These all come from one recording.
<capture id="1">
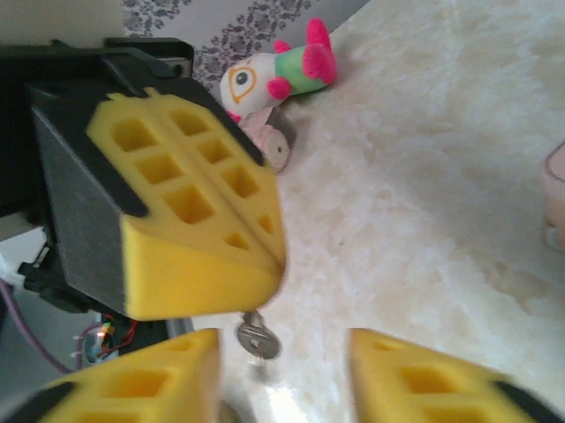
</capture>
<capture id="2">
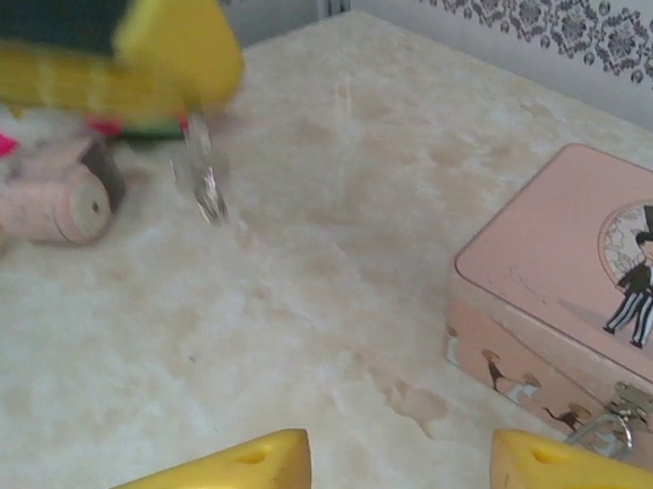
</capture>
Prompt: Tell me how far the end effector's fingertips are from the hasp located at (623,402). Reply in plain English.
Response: 8.3 inches in a straight line.

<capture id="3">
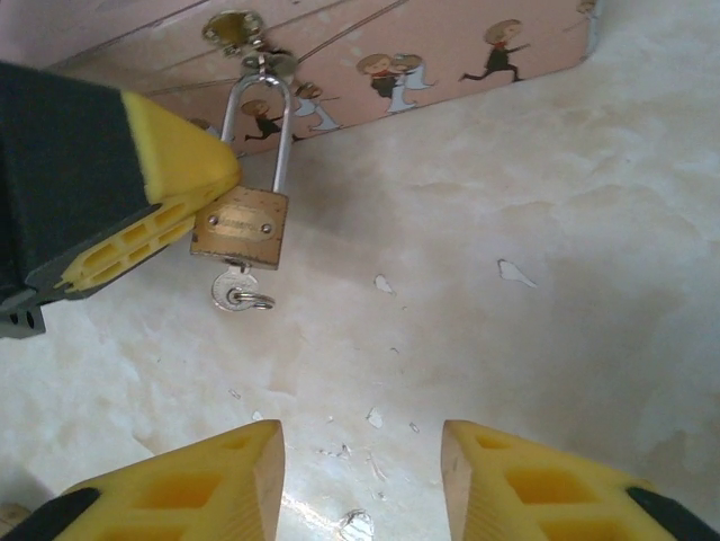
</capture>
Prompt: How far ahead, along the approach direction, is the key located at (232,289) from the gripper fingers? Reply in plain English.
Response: 2.5 inches in the pointing direction.

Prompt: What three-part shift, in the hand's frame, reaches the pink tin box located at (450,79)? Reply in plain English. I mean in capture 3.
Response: Approximately 1.5 inches to the right, 2.6 inches up and 5.1 inches forward.

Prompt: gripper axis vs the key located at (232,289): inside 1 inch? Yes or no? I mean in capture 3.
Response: no

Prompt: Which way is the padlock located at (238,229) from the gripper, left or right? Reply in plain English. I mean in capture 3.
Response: Left, no doubt.

